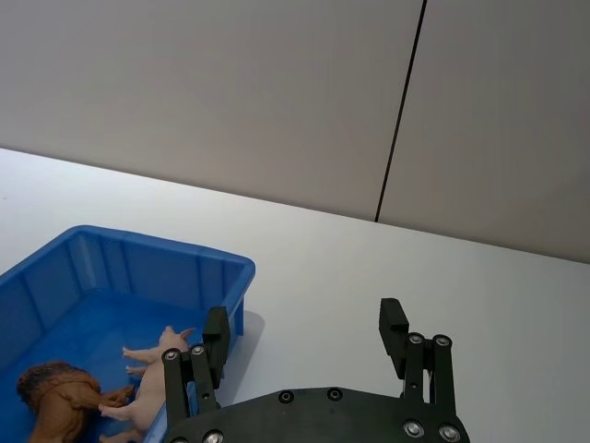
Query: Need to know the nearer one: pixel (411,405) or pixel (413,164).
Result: pixel (411,405)
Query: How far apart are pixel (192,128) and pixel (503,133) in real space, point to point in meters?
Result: 0.419
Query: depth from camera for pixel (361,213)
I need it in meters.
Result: 0.531
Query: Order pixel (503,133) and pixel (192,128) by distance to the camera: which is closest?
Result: pixel (503,133)
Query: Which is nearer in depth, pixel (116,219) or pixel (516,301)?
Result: pixel (516,301)
